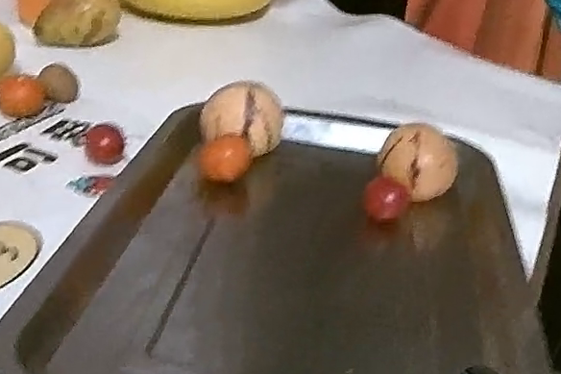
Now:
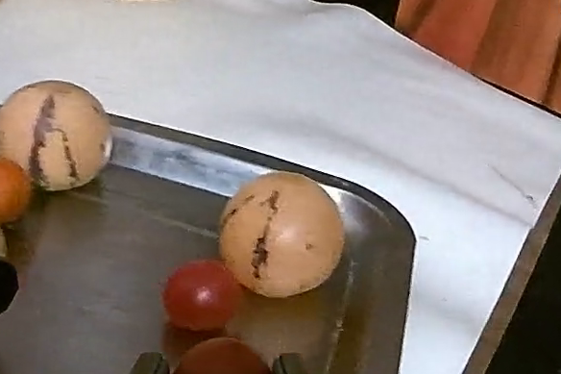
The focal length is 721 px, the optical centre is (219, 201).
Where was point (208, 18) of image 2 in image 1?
[280, 36]
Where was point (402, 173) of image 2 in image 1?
[461, 129]
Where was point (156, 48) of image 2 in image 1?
[258, 61]
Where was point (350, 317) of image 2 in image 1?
[472, 212]
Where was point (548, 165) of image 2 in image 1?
[557, 118]
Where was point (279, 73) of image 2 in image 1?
[352, 71]
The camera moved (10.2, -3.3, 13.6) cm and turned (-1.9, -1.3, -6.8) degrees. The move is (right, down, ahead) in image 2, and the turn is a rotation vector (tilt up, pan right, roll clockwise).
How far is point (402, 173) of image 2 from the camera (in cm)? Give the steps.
In image 1: (461, 129)
Lens distortion: too large to triangulate
Depth by eye: about 36.0 cm
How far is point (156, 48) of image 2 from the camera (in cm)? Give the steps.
In image 1: (258, 61)
Lens distortion: small
Without the rotation = (258, 61) rotated by (1.9, 1.3, 6.8) degrees = (293, 42)
Disparity in x = 293 - 156 = 137 px
Pixels from centre = 293 - 219 = 74 px
Depth = (focal length * move right - pixels from centre * move ahead) / disparity = (721 * 10.2 - 74 * 13.6) / 137 = (7354.2 - 1006.4) / 137 = 6347.8 / 137 = 46.3 cm
